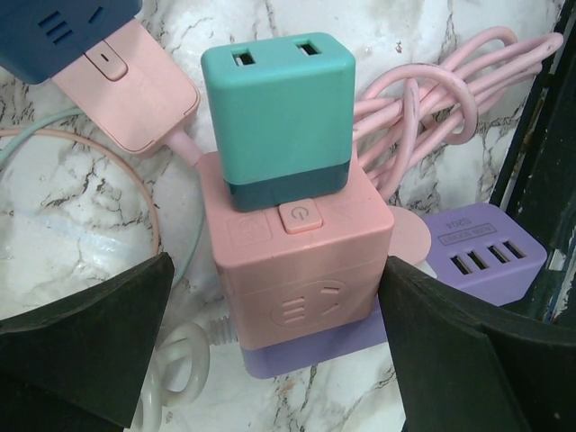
<question>Suppose the teal USB adapter and the purple power strip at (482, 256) trade spots. Would the teal USB adapter then be the one farther right in the image?</question>
<answer>yes</answer>
<question>If a function returns true when its first argument is nearer the camera, does `check(the teal USB adapter, the purple power strip)` return true?</question>
<answer>yes</answer>
<question>With x increasing to the right across the image, is the x-coordinate of the teal USB adapter less than that of the purple power strip?</question>
<answer>yes</answer>
<question>If a horizontal line sweeps up the photo from its bottom edge, which would it touch first, the purple power strip or the teal USB adapter?</question>
<answer>the purple power strip</answer>
<question>If the photo is trimmed a little at a time from the bottom, which of the purple power strip or the teal USB adapter gets cut off first?</question>
<answer>the purple power strip</answer>
